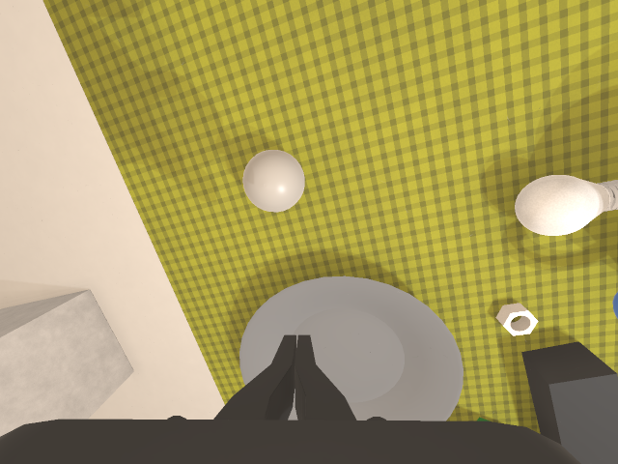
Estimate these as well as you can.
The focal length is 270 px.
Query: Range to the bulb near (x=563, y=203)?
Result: 14.0 cm
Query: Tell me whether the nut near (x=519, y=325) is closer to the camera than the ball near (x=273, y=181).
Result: no
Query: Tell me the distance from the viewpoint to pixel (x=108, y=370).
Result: 111.1 cm
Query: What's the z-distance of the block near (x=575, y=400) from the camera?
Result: 17.7 cm
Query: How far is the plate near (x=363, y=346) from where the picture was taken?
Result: 21.9 cm
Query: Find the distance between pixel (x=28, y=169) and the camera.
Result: 98.7 cm
